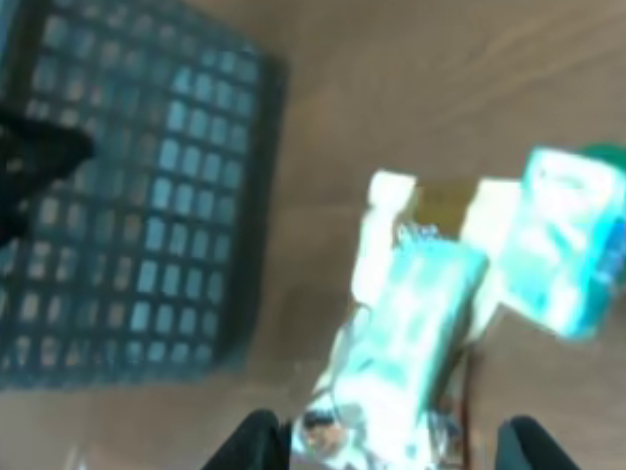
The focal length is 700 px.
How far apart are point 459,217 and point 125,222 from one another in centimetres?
29.5

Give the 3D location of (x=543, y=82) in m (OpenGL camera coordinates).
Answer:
(0.159, 0.105, -0.457)

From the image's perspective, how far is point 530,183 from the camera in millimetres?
316

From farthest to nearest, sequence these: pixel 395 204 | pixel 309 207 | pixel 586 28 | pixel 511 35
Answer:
pixel 309 207 → pixel 395 204 → pixel 511 35 → pixel 586 28

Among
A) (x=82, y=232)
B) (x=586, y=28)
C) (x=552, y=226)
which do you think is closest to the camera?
(x=552, y=226)

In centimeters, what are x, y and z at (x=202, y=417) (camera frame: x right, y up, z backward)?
(-10.9, -18.6, -74.9)

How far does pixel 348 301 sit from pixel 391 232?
0.084 meters

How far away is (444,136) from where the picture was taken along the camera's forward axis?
0.528 m

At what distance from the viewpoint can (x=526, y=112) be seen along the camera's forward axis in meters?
0.465

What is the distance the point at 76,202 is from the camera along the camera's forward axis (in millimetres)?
595

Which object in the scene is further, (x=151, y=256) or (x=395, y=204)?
(x=151, y=256)

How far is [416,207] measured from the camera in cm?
52.6

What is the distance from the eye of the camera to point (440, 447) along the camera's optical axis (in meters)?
0.448

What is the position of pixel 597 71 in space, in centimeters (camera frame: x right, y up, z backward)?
(18.3, 10.5, -42.2)

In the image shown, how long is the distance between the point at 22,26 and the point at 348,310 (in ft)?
1.116

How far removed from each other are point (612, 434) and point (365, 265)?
8.97 inches

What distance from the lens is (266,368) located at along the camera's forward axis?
0.669 meters

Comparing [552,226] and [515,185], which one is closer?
[552,226]

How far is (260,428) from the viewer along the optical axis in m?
0.090

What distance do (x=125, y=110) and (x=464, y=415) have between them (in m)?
0.382

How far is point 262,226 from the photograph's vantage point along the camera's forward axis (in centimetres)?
71.4

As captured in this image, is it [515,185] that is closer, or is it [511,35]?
[515,185]

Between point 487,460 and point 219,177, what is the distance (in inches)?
14.55
